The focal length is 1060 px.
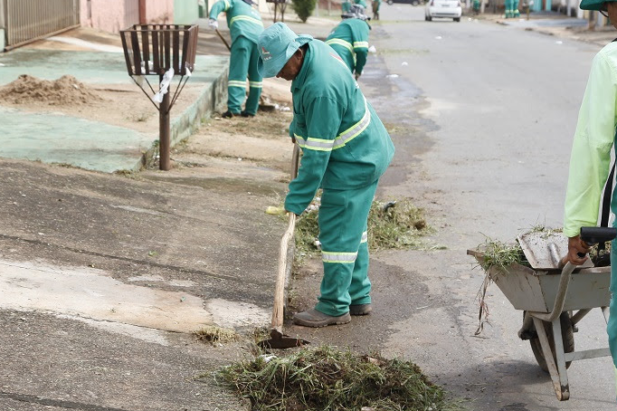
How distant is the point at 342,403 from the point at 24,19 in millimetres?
12052

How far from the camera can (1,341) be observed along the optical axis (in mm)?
4627

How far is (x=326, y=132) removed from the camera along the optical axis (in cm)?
555

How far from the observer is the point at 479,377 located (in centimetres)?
508

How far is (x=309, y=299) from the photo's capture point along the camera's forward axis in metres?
6.35

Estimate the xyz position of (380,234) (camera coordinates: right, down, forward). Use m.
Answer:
(0.53, 0.21, 7.78)

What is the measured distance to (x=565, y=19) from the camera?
49.2 meters

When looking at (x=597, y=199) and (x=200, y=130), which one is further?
(x=200, y=130)

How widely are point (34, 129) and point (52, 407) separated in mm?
5758

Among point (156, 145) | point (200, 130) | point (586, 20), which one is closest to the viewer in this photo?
point (156, 145)

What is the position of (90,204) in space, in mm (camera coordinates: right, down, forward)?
(-1455, -9, 7163)

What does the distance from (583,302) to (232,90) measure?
9.17 m

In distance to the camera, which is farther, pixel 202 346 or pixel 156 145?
pixel 156 145

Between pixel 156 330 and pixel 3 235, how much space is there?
146cm

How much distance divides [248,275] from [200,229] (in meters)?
0.89

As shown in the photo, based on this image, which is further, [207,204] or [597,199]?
[207,204]

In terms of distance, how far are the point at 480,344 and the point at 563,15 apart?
5092cm

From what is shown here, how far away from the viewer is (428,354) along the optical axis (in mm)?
5432

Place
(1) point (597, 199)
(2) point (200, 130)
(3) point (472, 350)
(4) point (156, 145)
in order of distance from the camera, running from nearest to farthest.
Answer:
(1) point (597, 199)
(3) point (472, 350)
(4) point (156, 145)
(2) point (200, 130)

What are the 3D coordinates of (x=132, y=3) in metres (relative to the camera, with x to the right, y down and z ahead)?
(-3.63, -4.18, 22.08)

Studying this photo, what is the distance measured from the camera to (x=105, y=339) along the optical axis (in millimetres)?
4903

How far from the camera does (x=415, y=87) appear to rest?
59.1ft

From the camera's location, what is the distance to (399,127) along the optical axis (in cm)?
1333
